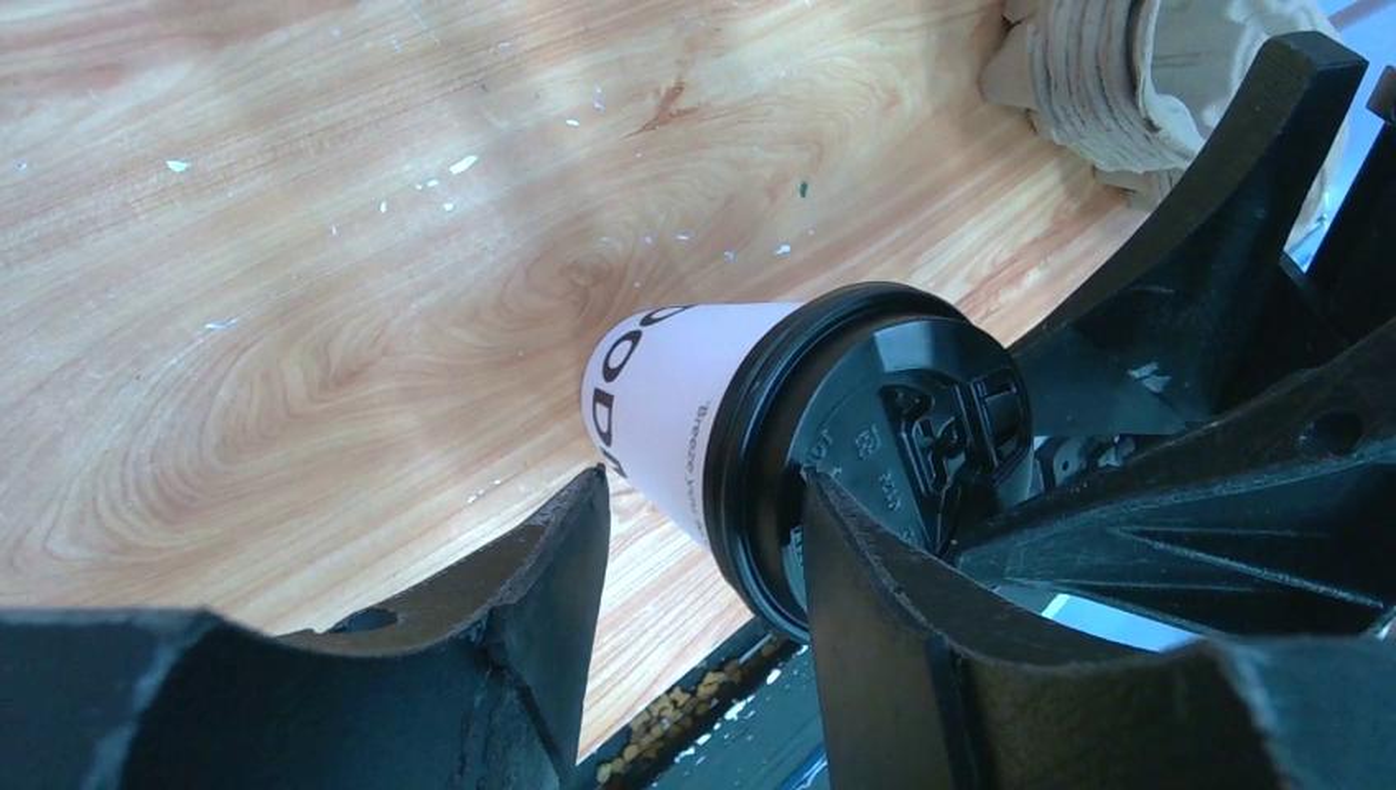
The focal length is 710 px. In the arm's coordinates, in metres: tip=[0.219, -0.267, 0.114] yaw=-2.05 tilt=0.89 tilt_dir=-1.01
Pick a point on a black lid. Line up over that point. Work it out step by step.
Black lid: pixel (874, 395)
Spot straight below the gripper: (703, 484)
Offset right in the picture ≈ 0.035 m
Offset up in the picture ≈ 0.018 m
Picture right, in the arm's axes = (cos(yaw), sin(yaw)) = (cos(-2.05), sin(-2.05)) = (-0.461, -0.887)
Picture up, in the arm's axes = (-sin(yaw), cos(yaw)) = (0.887, -0.461)
Move = offset right × picture right + offset up × picture up = 0.035 × (-0.461, -0.887) + 0.018 × (0.887, -0.461) = (0.000, -0.039) m
New position = tip + move = (0.219, -0.267) + (0.000, -0.039) = (0.219, -0.306) m
Distance to move = √(0.000² + (-0.039)²) = 0.039 m
Lined up already (within 0.02 m)? 0.039 ≥ 0.02, so no
